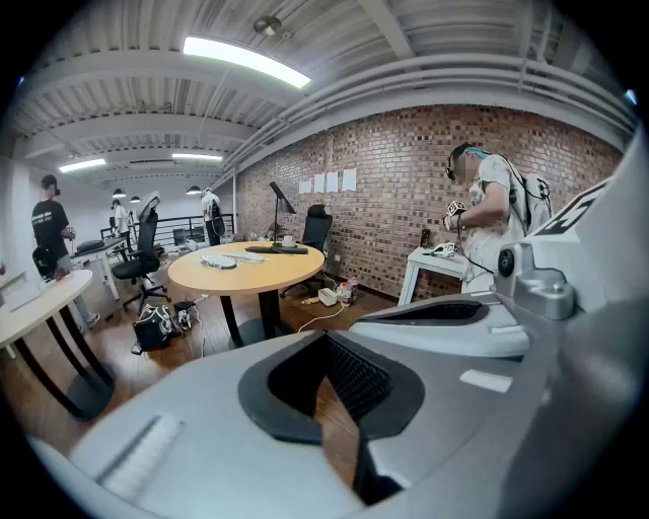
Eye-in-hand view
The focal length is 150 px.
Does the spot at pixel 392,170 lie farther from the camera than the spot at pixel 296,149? Nope.
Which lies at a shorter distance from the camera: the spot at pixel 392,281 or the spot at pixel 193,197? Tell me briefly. The spot at pixel 392,281 sits closer.
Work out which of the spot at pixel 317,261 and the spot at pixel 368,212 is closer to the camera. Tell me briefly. The spot at pixel 317,261 sits closer.
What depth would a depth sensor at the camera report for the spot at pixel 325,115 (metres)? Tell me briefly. Maybe 1.9m.
